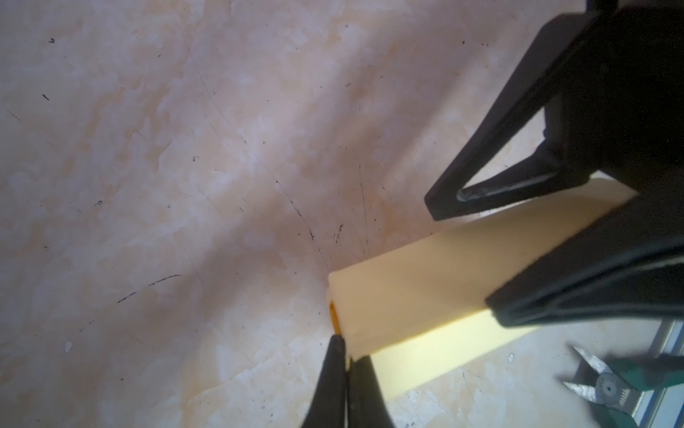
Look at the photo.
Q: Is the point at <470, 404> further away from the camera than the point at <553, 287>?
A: Yes.
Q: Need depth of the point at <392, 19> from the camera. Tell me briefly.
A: That's 9.5 inches.
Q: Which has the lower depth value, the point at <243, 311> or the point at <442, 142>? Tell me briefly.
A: The point at <243, 311> is nearer.
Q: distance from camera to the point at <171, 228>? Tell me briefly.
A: 7.6 inches, roughly.
